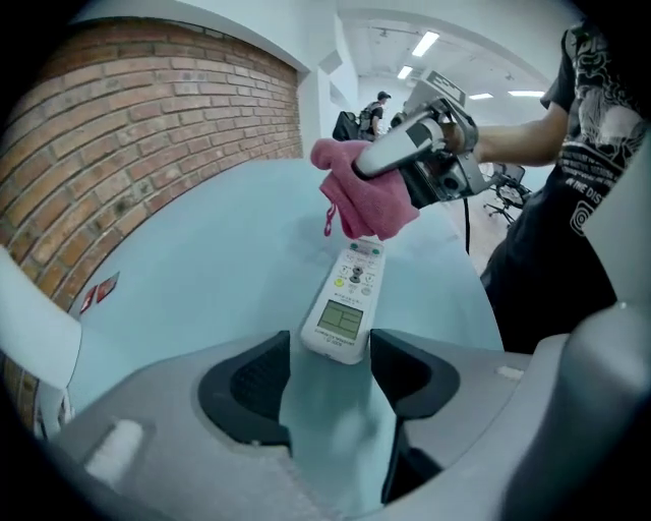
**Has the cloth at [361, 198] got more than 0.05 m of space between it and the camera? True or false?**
true

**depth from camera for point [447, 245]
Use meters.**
0.197 m

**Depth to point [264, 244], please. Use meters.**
0.201 m

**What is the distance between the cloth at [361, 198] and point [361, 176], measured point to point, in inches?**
0.9 in

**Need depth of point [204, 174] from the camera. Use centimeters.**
48.9 cm

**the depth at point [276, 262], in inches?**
7.0 in

